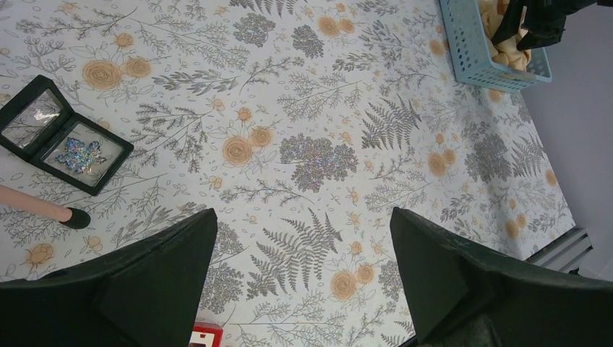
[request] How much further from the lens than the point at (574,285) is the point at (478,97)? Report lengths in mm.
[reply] 621 mm
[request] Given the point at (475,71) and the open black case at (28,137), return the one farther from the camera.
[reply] the point at (475,71)
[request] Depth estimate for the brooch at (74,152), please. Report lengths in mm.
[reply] 332 mm
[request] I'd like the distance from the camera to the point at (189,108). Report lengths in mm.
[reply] 403 mm
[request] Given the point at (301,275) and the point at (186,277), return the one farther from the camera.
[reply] the point at (301,275)
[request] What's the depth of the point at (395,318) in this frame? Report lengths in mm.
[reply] 460 mm
